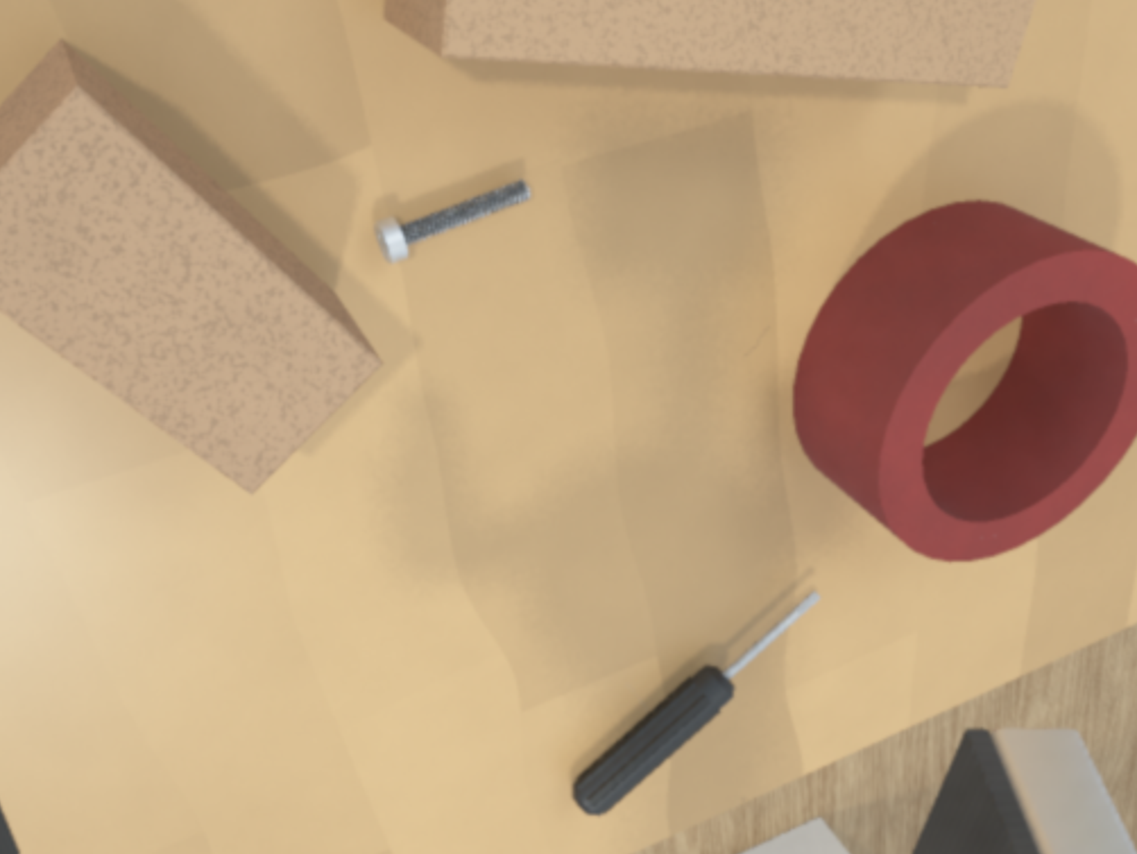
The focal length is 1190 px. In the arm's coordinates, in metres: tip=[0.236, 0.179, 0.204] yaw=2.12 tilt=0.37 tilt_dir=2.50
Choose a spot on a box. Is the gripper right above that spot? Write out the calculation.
Box: pixel (143, 272)
Spot straight below the gripper: (185, 205)
Gap right in the picture ≈ -0.009 m
Gap up in the picture ≈ -0.013 m
Picture right, in the arm's axes = (cos(yaw), sin(yaw)) = (cos(2.12), sin(2.12)) = (-0.522, 0.853)
Picture up, in the arm's axes = (-sin(yaw), cos(yaw)) = (-0.853, -0.522)
Move = gap right * picture right + gap up * picture up = -0.009 * (-0.522, 0.853) + (-0.013) * (-0.853, -0.522) = (0.016, -0.001) m
New position = tip + move = (0.236, 0.179) + (0.016, -0.001) = (0.252, 0.178) m
Length of the move = sqrt(0.016^2 + (-0.001)^2) = 0.016 m
Lined up (within 0.02 m)? 0.016 < 0.02, so yes
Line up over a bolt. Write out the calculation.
Bolt: pixel (445, 220)
Spot straight below the gripper: (185, 205)
Gap right in the picture ≈ 0.070 m
Gap up in the picture ≈ -0.023 m
Picture right, in the arm's axes = (cos(yaw), sin(yaw)) = (cos(2.12), sin(2.12)) = (-0.522, 0.853)
Picture up, in the arm's axes = (-sin(yaw), cos(yaw)) = (-0.853, -0.522)
Move = gap right * picture right + gap up * picture up = 0.070 * (-0.522, 0.853) + (-0.023) * (-0.853, -0.522) = (-0.017, 0.072) m
New position = tip + move = (0.236, 0.179) + (-0.017, 0.072) = (0.219, 0.251) m
Length of the move = sqrt((-0.017)^2 + 0.072^2) = 0.074 m
Already lined up (within 0.02 m)? 0.074 >= 0.02, so no
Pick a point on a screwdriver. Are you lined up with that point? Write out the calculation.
Screwdriver: pixel (667, 728)
Spot straight below the gripper: (185, 205)
Gap right in the picture ≈ 0.152 m
Gap up in the picture ≈ -0.221 m
Picture right, in the arm's axes = (cos(yaw), sin(yaw)) = (cos(2.12), sin(2.12)) = (-0.522, 0.853)
Picture up, in the arm's axes = (-sin(yaw), cos(yaw)) = (-0.853, -0.522)
Move = gap right * picture right + gap up * picture up = 0.152 * (-0.522, 0.853) + (-0.221) * (-0.853, -0.522) = (0.109, 0.245) m
New position = tip + move = (0.236, 0.179) + (0.109, 0.245) = (0.345, 0.424) m
Length of the move = sqrt(0.109^2 + 0.245^2) = 0.268 m
Lined up (within 0.02 m)? 0.268 >= 0.02, so no
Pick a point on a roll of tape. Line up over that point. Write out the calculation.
Roll of tape: pixel (1031, 413)
Spot straight below the gripper: (185, 205)
Gap right in the picture ≈ 0.279 m
Gap up in the picture ≈ -0.109 m
Picture right, in the arm's axes = (cos(yaw), sin(yaw)) = (cos(2.12), sin(2.12)) = (-0.522, 0.853)
Picture up, in the arm's axes = (-sin(yaw), cos(yaw)) = (-0.853, -0.522)
Move = gap right * picture right + gap up * picture up = 0.279 * (-0.522, 0.853) + (-0.109) * (-0.853, -0.522) = (-0.053, 0.295) m
New position = tip + move = (0.236, 0.179) + (-0.053, 0.295) = (0.183, 0.474) m
Length of the move = sqrt((-0.053)^2 + 0.295^2) = 0.300 m
Already lined up (within 0.02 m)? 0.300 >= 0.02, so no
